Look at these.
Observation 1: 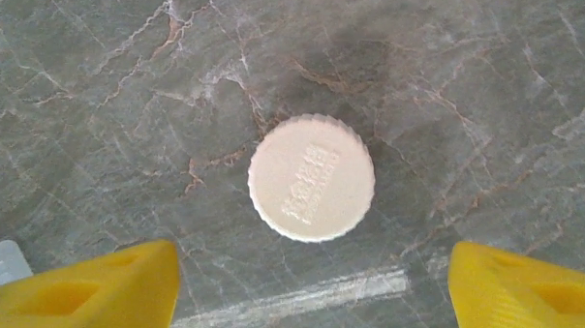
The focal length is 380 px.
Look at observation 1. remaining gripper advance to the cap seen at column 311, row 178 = 3.2cm
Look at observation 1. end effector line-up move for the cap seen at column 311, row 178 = 0.1cm to the left, then 0.2cm up
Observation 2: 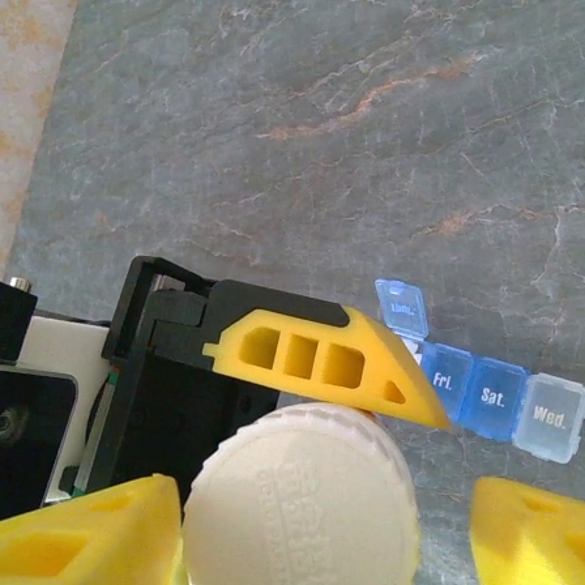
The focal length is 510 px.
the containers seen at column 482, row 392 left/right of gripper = right
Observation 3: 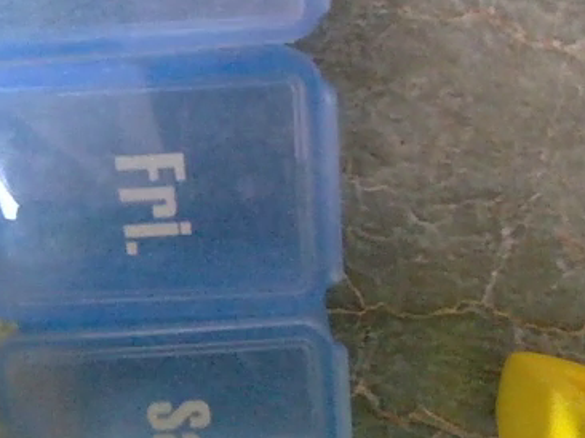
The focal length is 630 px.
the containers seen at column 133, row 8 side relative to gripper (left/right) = left
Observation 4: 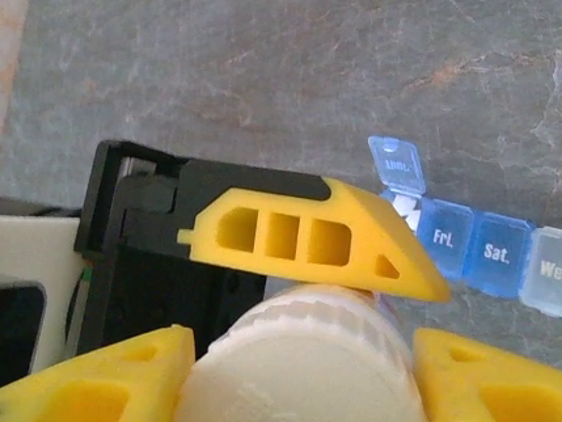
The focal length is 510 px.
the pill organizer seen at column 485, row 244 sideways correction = 9.1cm to the right
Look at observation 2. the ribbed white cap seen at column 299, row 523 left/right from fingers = 0.4cm to the left
